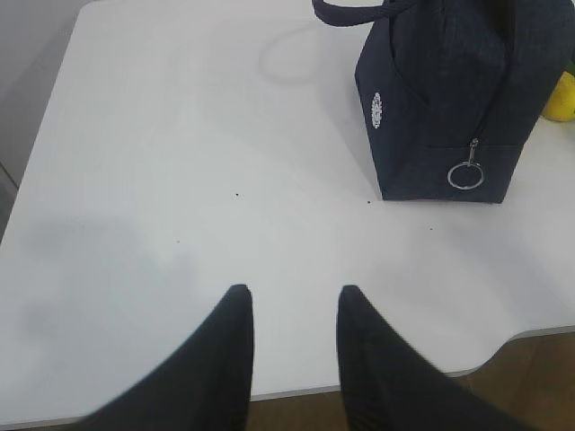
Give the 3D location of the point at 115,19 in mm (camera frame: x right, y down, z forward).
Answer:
(-257, -272, 666)

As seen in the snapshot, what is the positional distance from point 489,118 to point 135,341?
1.115 feet

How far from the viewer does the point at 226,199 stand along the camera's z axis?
46.1cm

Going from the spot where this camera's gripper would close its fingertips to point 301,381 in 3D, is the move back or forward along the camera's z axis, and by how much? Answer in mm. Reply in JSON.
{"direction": "forward", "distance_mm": 229}

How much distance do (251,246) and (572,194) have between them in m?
0.332

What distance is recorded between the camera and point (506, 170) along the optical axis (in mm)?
400

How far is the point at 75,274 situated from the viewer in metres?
0.411

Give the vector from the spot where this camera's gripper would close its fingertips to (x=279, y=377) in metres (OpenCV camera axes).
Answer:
(-0.008, 0.108, 0.231)

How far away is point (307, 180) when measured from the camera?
0.475 metres

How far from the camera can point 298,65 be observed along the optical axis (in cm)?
59.4

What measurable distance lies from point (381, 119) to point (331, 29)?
270 mm

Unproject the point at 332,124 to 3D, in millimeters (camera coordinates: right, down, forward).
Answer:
(54, -91, 526)

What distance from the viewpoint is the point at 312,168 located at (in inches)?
19.11

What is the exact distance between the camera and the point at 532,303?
386 millimetres

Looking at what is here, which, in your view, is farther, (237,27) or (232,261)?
(237,27)

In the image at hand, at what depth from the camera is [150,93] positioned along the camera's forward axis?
564mm

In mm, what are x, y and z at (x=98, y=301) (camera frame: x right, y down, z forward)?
(-167, 89, 394)

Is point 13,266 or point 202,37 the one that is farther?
point 202,37

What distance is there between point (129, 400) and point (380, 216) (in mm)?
395

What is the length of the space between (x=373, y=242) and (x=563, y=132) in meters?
0.272

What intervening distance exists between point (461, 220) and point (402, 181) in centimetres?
7.6

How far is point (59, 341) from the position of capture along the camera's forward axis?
37.2 cm

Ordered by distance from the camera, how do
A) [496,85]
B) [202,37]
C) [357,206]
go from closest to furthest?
[496,85]
[357,206]
[202,37]

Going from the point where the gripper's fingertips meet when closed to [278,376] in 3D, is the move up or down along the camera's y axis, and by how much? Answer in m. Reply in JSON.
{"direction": "down", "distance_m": 0.108}

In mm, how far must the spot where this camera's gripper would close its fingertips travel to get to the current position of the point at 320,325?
268

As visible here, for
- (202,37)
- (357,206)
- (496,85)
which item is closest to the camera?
(496,85)
